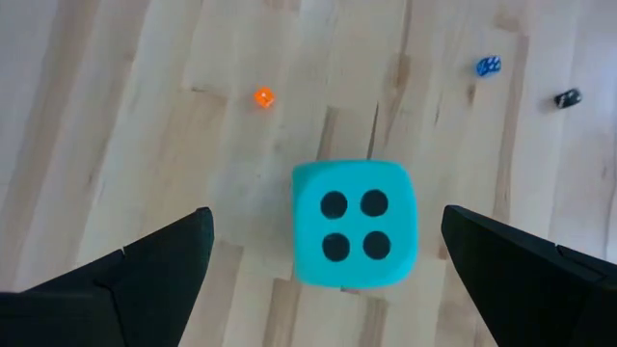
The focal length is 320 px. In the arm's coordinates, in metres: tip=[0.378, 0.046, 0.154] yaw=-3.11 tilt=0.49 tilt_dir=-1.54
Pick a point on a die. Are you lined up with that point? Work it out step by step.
Die: pixel (354, 198)
Where the gripper would land: (324, 220)
Offset right in the image ~ 0.018 m
Offset up in the image ~ 0.014 m
Image right, in the arm's axes = (cos(yaw), sin(yaw)) = (cos(-3.11), sin(-3.11)) = (-1.000, -0.032)
Image up, in the arm's axes = (-sin(yaw), cos(yaw)) = (0.032, -1.000)
Move = offset right * image right + offset up * image up = 0.018 * (-1.000, -0.032) + 0.014 * (0.032, -1.000) = (-0.018, -0.015) m
Goal = tip + move = (0.378, 0.046) + (-0.018, -0.015) = (0.360, 0.031) m
Length of the move = sqrt((-0.018)**2 + (-0.015)**2) = 0.023 m
Lined up (within 0.02 m)? 0.023 >= 0.02, so no
